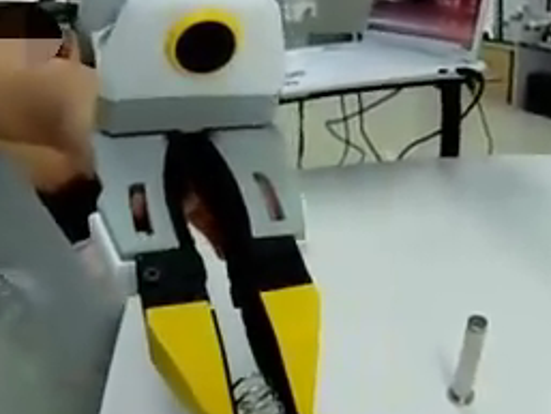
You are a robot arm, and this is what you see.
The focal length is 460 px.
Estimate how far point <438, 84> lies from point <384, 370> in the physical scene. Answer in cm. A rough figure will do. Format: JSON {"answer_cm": 36}
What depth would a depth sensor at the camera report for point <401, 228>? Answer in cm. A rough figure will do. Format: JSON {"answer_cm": 45}
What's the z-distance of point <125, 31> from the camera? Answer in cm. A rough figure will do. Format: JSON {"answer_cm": 15}
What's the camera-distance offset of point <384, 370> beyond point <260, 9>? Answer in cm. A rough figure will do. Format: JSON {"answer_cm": 11}
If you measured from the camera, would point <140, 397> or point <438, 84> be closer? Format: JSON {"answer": "point <140, 397>"}
